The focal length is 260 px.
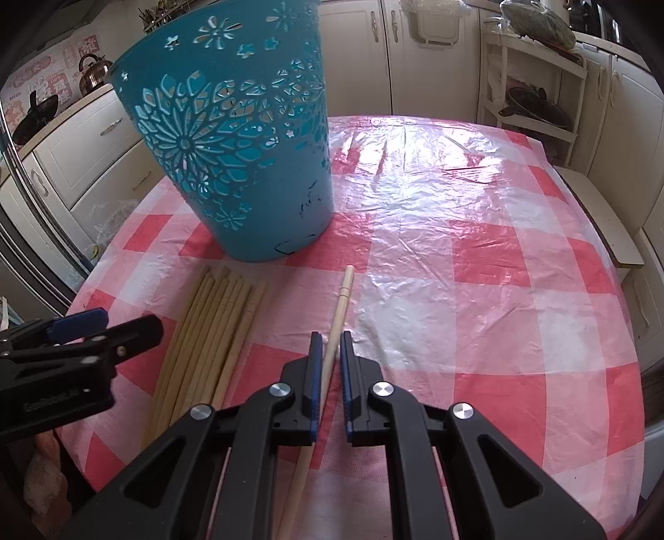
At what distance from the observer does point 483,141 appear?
0.240 m

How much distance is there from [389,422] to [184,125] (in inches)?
5.57

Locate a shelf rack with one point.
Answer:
(535,87)

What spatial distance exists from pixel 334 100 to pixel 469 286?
1085 mm

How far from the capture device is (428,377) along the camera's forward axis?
111mm

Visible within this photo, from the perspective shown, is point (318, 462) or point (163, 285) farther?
point (163, 285)

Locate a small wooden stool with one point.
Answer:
(601, 221)

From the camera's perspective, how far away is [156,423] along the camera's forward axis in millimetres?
109

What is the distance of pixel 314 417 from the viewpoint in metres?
0.071

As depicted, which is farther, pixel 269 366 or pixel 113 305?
pixel 113 305

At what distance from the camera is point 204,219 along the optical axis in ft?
0.492

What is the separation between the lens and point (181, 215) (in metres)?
0.236

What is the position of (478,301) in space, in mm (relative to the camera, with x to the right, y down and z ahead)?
(85, 13, 130)

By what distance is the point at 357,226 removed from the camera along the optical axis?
183mm

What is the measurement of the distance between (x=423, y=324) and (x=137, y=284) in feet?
0.769

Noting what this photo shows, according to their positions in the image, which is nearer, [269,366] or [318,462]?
[318,462]

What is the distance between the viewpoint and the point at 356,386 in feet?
0.273

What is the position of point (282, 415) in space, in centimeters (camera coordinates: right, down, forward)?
(-1.5, 4.3, 7.1)

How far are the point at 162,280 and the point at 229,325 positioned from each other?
3.61 inches
